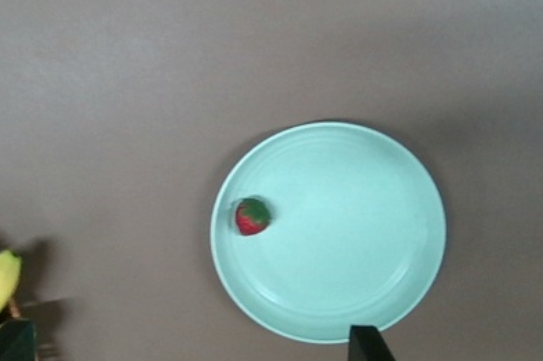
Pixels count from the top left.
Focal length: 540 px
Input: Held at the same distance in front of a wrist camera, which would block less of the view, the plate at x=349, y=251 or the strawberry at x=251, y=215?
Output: the strawberry
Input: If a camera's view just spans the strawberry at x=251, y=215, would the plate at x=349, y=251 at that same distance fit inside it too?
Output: no
